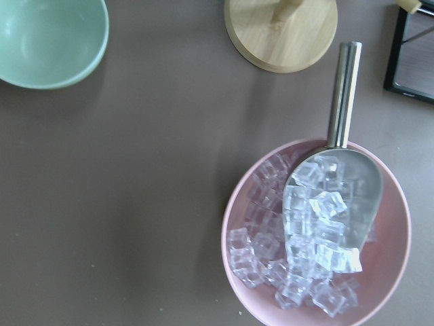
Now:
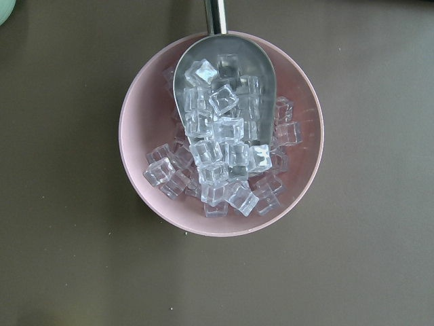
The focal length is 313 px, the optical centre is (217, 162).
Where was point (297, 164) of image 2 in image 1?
[370, 264]
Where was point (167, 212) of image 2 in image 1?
[258, 310]
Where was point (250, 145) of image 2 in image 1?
[344, 249]
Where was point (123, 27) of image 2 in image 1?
[205, 97]
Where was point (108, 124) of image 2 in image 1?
[177, 193]
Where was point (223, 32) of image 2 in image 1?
[344, 146]
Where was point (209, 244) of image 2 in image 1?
[262, 324]
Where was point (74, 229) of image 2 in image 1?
[124, 301]
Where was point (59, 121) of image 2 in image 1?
[125, 184]
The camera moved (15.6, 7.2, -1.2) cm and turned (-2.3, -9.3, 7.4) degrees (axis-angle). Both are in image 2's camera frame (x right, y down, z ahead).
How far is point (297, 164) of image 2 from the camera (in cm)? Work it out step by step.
Same point in image 1: (370, 264)
Lens distortion: small
Without the rotation = (370, 264) rotated by (2.3, 9.3, -7.4) degrees = (449, 234)
Parallax in x = 449 - 297 = 152 px
Pixels from centre = 449 - 217 = 232 px
Depth = (focal length * move right - pixels from centre * move ahead) / parallax = (313 * 15.6 - 232 * (-1.2)) / 152 = (4882.8 - (-278.4)) / 152 = 5161.2 / 152 = 34.0 cm
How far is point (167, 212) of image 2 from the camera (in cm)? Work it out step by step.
Same point in image 1: (258, 310)
Lens distortion: small
Without the rotation = (258, 310) rotated by (2.3, 9.3, -7.4) degrees = (329, 291)
Parallax in x = 329 - 167 = 162 px
Pixels from centre = 329 - 217 = 112 px
Depth = (focal length * move right - pixels from centre * move ahead) / parallax = (313 * 15.6 - 112 * (-1.2)) / 162 = (4882.8 - (-134.4)) / 162 = 5017.2 / 162 = 31.0 cm
